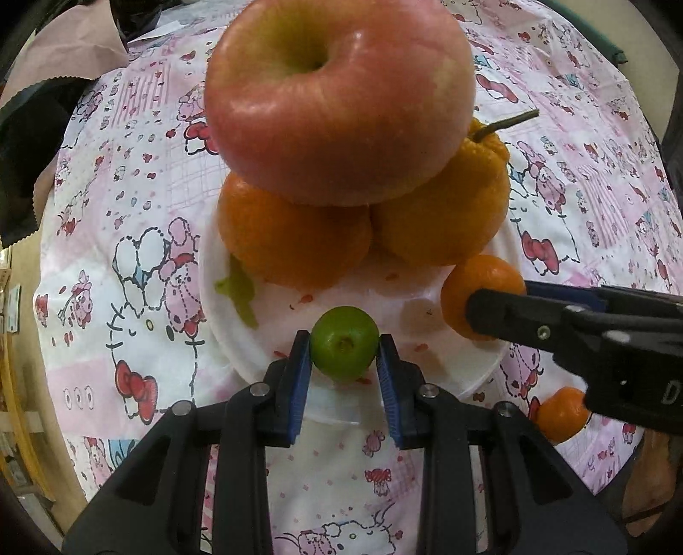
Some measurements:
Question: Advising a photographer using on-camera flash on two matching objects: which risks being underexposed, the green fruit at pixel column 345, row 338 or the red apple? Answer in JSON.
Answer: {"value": "the green fruit"}

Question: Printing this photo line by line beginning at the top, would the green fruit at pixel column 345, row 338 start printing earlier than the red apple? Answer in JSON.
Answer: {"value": "no"}

